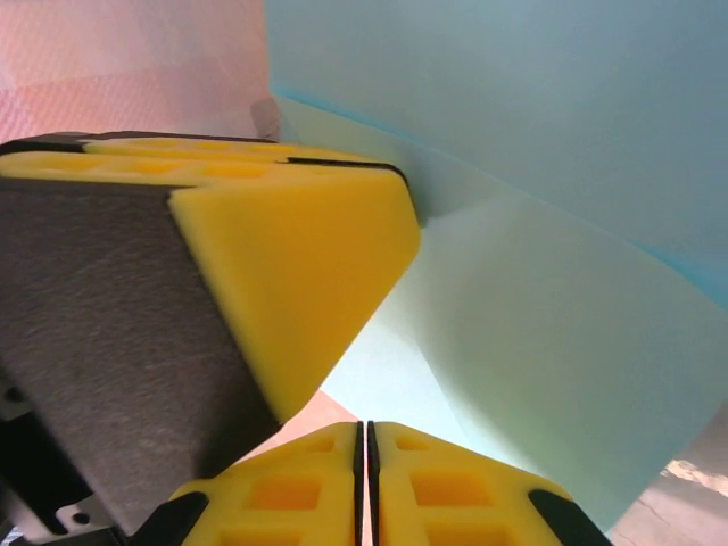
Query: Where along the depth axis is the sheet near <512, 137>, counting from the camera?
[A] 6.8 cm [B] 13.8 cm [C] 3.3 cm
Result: A
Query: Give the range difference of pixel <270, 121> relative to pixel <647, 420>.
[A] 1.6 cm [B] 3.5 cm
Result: B
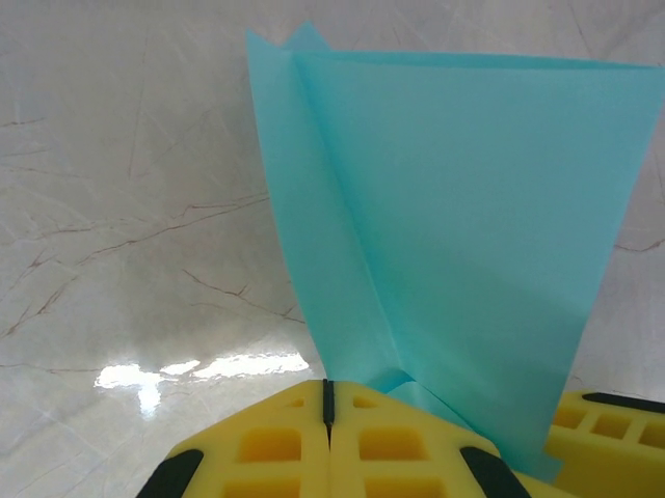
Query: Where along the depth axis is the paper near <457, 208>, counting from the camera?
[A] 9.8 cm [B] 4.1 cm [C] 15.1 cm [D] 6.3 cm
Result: A
